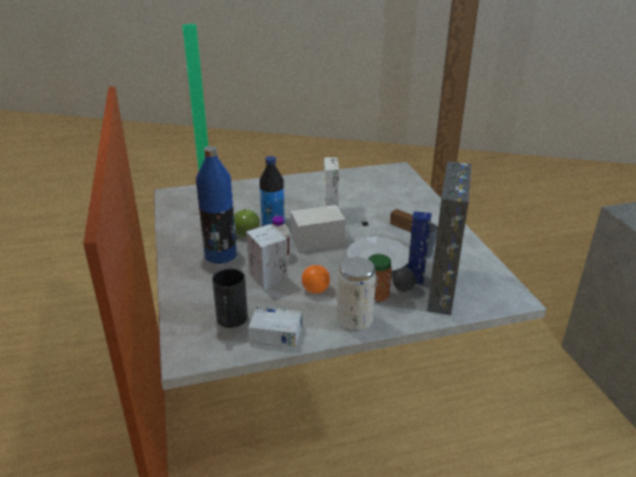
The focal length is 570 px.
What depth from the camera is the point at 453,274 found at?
50.83 inches

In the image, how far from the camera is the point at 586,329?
2.13 m

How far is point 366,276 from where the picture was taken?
1231 mm

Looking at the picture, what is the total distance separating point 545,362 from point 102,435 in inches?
64.30

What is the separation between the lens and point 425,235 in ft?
4.53

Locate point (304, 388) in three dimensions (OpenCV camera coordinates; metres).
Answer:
(-0.048, 0.546, 2.118)

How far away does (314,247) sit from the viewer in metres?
1.58

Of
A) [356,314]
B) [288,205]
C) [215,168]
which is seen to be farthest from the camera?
[288,205]

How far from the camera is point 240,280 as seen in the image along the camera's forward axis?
132.2 cm

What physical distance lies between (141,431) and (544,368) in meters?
1.56

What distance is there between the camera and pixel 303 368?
86.65 inches

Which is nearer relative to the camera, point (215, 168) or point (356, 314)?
point (356, 314)

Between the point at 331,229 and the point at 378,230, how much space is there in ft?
0.59

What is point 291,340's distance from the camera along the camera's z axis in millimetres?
1255

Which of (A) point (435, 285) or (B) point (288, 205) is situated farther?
(B) point (288, 205)

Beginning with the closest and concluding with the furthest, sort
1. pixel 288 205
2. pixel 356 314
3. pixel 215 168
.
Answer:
pixel 356 314
pixel 215 168
pixel 288 205

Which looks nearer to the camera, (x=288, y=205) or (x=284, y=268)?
(x=284, y=268)

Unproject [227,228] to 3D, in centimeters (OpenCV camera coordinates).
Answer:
(-23.4, -2.7, 148.7)

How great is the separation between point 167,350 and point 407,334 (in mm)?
528

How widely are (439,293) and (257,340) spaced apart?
0.43 metres

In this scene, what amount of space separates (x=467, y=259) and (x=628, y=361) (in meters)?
0.84

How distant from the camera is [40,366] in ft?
7.26

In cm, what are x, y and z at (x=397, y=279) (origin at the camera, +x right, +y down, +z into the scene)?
(19.5, 9.9, 140.1)
